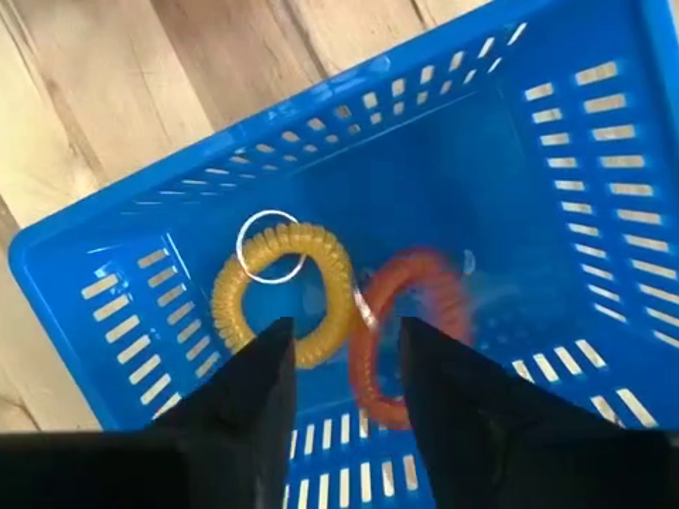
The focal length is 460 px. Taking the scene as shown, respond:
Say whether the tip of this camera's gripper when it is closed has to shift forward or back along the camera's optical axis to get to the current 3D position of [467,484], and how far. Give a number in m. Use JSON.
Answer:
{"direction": "back", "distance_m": 0.038}

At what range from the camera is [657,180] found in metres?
0.10

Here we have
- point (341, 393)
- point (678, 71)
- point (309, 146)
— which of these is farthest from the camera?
point (341, 393)

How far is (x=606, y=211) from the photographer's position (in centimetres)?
12.6

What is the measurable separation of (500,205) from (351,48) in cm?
7.0

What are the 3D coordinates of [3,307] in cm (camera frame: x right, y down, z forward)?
(-13.9, 2.2, 18.0)

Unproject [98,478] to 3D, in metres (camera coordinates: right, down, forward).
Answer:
(-0.019, 0.018, 0.035)

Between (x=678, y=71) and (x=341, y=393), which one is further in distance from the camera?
(x=341, y=393)

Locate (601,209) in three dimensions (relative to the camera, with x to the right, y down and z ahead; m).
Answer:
(0.071, -0.012, 0.128)

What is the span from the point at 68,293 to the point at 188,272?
0.163ft

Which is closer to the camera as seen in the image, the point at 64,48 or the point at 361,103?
the point at 361,103

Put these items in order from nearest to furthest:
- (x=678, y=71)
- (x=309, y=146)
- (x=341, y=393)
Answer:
(x=678, y=71)
(x=309, y=146)
(x=341, y=393)

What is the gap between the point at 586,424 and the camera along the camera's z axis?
0.06m

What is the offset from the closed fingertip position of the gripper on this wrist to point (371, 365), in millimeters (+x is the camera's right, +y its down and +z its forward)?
(7, 20, 51)

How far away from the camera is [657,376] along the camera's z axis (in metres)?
0.13

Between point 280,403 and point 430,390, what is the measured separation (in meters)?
0.03

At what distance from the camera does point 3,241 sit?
0.17 m

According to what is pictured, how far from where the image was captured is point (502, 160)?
0.490 ft

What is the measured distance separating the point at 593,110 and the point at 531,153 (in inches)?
1.33

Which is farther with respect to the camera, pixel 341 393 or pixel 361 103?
pixel 341 393

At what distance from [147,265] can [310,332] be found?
0.06 metres

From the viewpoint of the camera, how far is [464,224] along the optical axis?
0.16m

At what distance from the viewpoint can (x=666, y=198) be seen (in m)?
0.10

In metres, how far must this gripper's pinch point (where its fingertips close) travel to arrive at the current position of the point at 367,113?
0.06

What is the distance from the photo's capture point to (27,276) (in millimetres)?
110

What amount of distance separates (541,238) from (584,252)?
1.4 centimetres

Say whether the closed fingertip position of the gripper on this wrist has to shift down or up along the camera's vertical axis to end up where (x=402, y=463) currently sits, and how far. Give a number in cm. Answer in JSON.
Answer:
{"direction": "down", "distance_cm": 4.5}
